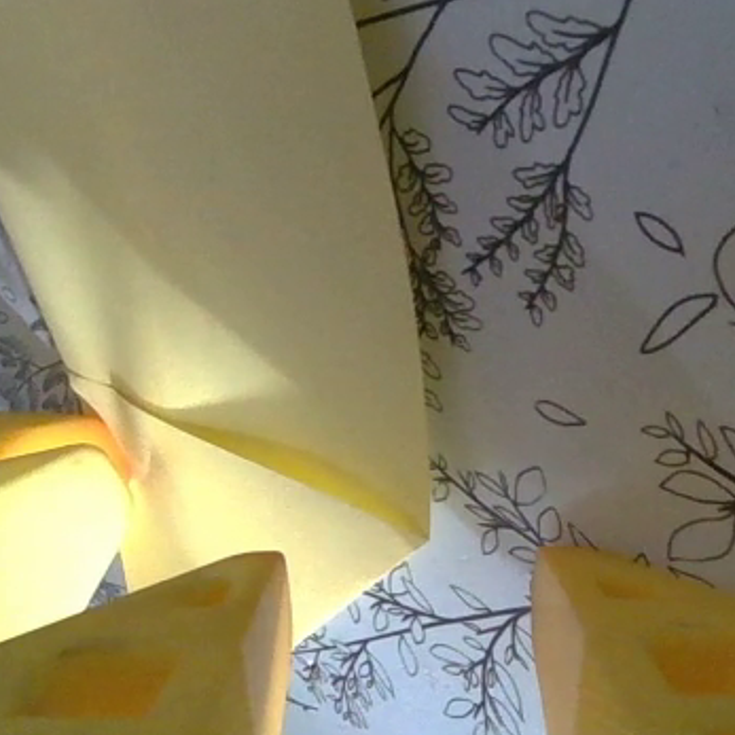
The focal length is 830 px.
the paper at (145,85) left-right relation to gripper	left
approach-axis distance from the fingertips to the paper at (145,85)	35 millimetres
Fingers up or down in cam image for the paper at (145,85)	up
